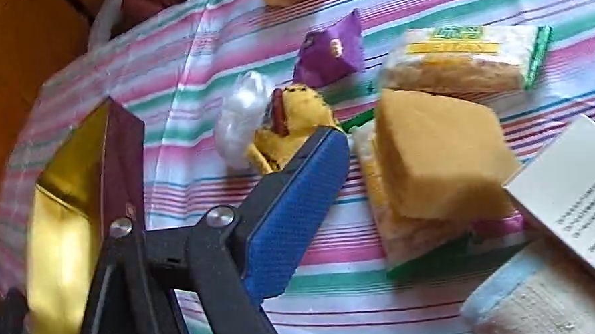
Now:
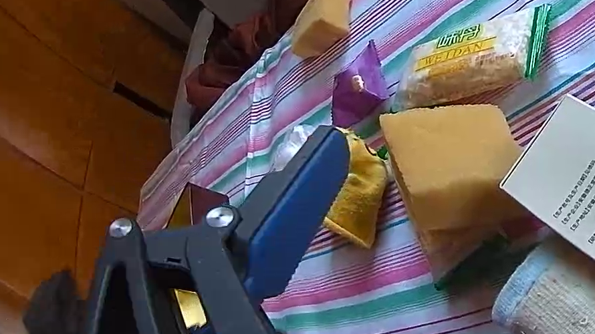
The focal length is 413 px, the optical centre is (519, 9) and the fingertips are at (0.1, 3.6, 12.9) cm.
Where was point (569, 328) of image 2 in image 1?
[553, 331]
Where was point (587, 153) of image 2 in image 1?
out of view
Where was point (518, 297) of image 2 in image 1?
[498, 296]
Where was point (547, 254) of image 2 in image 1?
[535, 258]
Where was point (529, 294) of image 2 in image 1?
[512, 295]
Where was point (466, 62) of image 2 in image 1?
[467, 59]
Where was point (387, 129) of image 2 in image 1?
[387, 106]
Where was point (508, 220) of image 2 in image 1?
[485, 221]
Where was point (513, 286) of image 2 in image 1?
[494, 285]
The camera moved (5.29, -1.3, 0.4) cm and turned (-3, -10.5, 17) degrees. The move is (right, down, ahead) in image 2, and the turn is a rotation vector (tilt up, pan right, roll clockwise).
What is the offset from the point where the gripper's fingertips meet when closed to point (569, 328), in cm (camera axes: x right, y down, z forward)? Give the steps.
Match in image 1: (553, 331)
Lens distortion: too large to triangulate
Estimated depth ≈ 12.1 cm
Right of the camera ≈ 1.9 cm
Down from the camera ≈ 12.2 cm
Offset = (right, down, depth) − fingertips = (1.9, 12.2, 12.1) − (0.1, 3.6, 12.9) = (1.8, 8.6, -0.8) cm
Would the fingertips close on that exact spot? no
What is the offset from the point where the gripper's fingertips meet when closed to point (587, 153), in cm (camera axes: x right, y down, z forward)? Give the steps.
Match in image 1: out of view, so can't triangulate
Estimated depth ≈ 15.3 cm
Right of the camera ≈ 2.7 cm
Down from the camera ≈ 5.6 cm
Offset = (right, down, depth) − fingertips = (2.7, 5.6, 15.3) − (0.1, 3.6, 12.9) = (2.6, 2.0, 2.4) cm
Would the fingertips close on that exact spot? no
